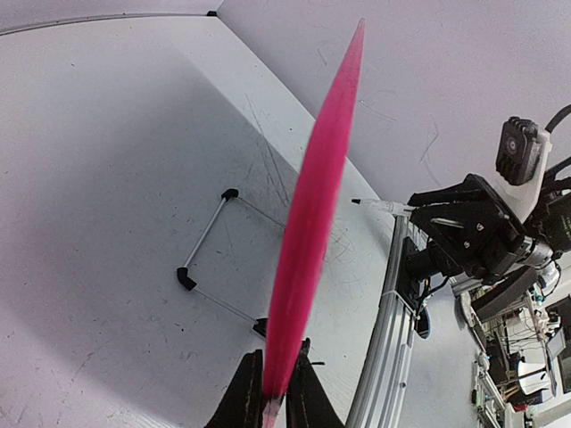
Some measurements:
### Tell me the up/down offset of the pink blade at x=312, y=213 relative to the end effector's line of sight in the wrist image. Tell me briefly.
You need 2.7 inches up.

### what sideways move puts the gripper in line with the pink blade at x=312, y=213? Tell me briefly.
Looks like 0.2 inches to the right.

